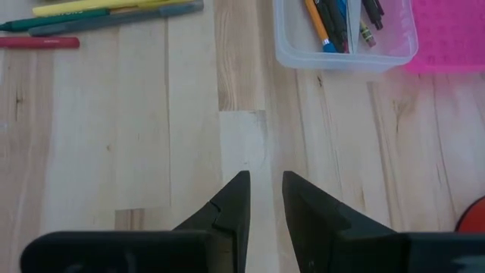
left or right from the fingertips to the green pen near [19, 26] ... left
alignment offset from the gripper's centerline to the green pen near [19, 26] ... left: 20.0 cm; up: 7.2 cm
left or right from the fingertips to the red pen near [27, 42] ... left
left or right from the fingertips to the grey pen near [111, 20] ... left
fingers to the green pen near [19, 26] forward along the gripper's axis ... 13.1 cm
